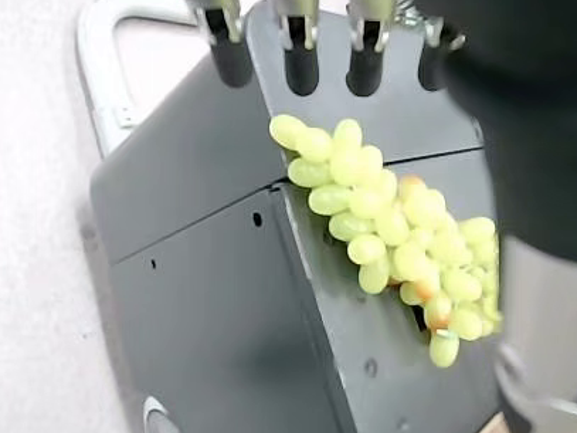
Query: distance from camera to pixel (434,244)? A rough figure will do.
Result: 30 centimeters
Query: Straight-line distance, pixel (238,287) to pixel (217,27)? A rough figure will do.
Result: 25 centimeters
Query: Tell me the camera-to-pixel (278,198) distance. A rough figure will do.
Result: 31 centimeters
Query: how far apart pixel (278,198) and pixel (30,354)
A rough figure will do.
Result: 43 centimeters
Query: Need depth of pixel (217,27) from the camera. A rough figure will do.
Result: 13 centimeters
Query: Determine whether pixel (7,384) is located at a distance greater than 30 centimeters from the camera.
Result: yes
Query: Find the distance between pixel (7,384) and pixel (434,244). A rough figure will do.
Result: 52 centimeters
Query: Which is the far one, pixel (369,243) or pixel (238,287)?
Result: pixel (238,287)
